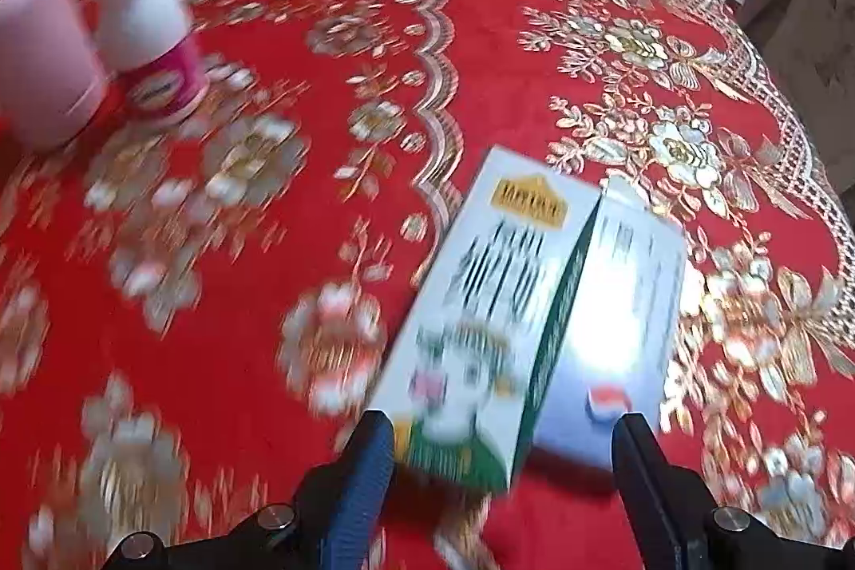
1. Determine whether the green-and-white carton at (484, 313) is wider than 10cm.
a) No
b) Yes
a) No
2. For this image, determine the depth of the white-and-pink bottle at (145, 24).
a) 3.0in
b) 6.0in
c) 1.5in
b) 6.0in
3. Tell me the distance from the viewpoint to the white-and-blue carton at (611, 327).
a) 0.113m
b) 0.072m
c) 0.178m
c) 0.178m
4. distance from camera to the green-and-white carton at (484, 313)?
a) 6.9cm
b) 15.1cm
b) 15.1cm
